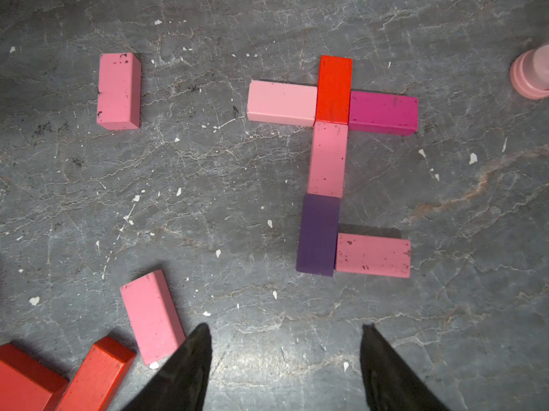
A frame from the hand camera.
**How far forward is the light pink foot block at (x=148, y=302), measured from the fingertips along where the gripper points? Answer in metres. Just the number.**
0.069

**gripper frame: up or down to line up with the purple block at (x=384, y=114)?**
up

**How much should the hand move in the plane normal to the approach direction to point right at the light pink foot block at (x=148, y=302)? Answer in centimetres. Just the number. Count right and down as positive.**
-11.1, 6.1

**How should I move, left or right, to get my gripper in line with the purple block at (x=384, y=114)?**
right

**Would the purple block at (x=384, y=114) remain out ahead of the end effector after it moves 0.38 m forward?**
no

